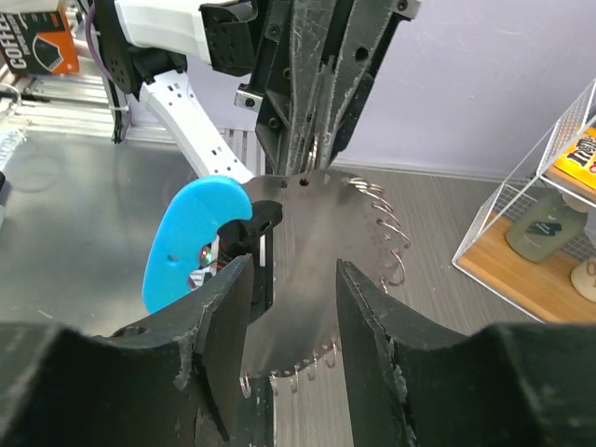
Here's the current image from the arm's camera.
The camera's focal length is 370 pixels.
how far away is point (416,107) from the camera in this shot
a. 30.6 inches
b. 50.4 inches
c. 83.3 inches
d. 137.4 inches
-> a. 30.6 inches
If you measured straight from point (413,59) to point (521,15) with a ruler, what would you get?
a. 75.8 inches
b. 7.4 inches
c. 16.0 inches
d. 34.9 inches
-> b. 7.4 inches
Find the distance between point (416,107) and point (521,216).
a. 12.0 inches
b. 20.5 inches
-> a. 12.0 inches
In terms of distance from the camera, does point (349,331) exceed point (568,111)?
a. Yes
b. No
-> b. No
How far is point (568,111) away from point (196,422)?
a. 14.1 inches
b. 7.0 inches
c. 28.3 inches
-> c. 28.3 inches
